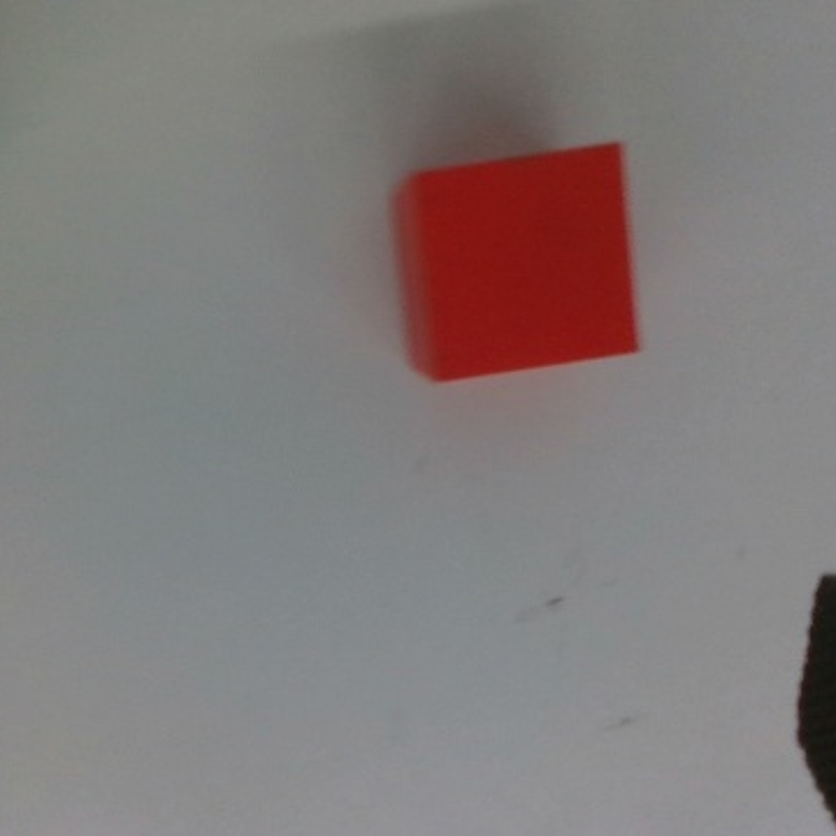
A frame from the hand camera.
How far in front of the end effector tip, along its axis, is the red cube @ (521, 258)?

5.5 inches from the fingertips.

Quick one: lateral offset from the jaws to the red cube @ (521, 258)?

About 1.5 inches to the right.

